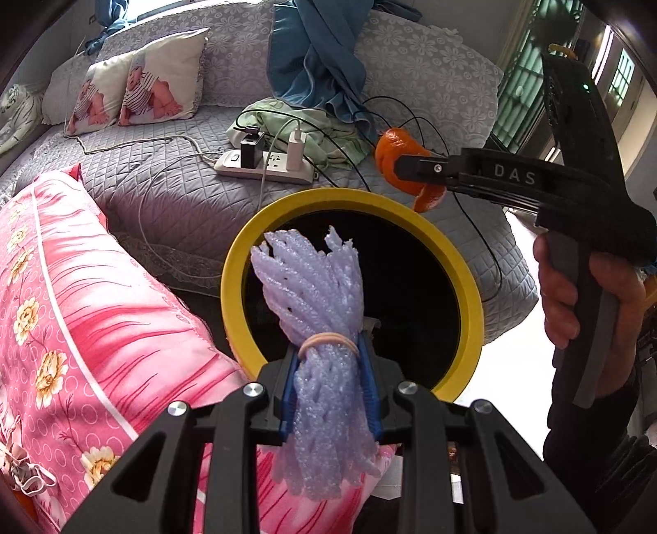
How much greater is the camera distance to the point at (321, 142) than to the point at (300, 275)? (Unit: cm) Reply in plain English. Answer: Close to 38.9 cm.
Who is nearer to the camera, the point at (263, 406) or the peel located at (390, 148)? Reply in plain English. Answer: The point at (263, 406).
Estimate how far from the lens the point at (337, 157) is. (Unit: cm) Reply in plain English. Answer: 52.4 cm from the camera.
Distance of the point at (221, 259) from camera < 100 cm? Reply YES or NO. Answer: YES
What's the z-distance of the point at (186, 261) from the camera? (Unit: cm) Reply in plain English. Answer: It's about 48.5 cm away.
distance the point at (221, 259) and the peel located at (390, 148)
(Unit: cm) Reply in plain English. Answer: About 40.0 cm.
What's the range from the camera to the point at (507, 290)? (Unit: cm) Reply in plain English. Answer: It's 43.4 cm away.
